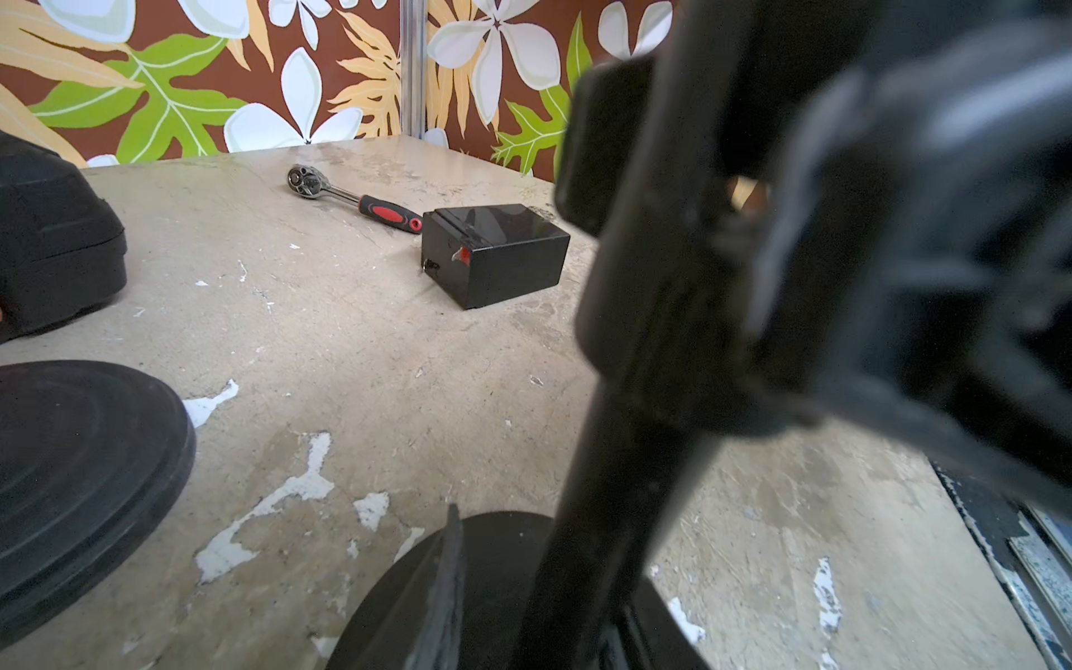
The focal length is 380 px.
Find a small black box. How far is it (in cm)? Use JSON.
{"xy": [498, 256], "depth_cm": 26.8}
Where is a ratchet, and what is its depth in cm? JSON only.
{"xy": [347, 199], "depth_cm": 36.8}
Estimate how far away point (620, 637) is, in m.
0.067
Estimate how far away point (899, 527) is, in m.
0.201
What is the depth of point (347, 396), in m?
0.196
